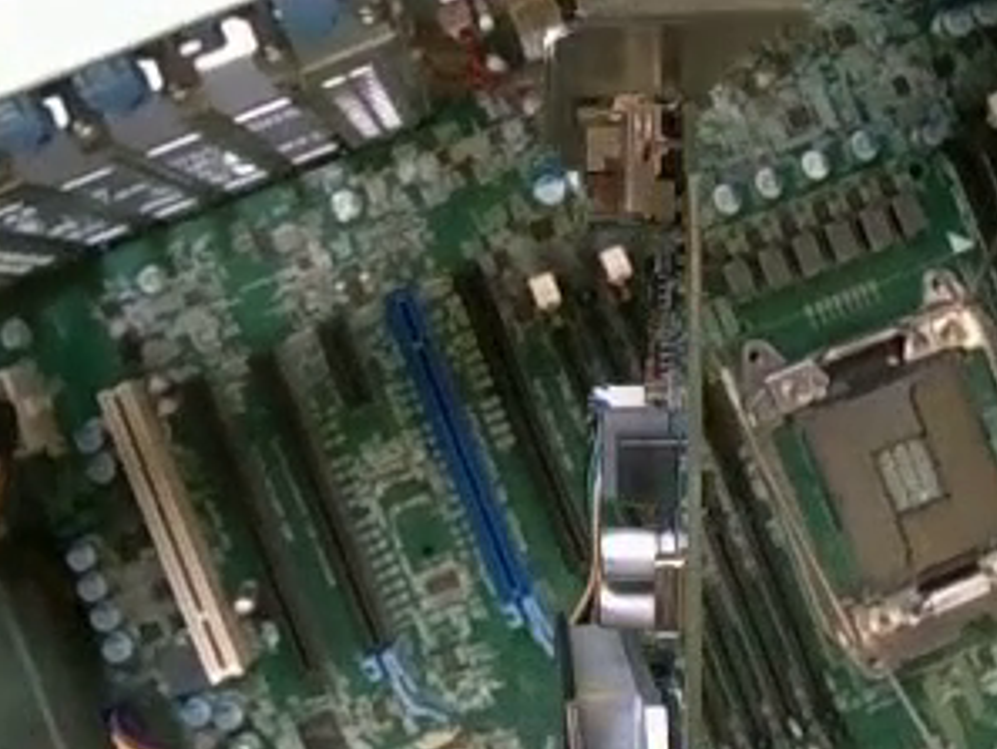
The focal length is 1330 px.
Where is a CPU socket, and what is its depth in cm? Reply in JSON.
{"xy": [894, 441], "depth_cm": 37.4}
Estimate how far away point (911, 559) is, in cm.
37.2
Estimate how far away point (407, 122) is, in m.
0.366
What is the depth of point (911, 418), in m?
0.373
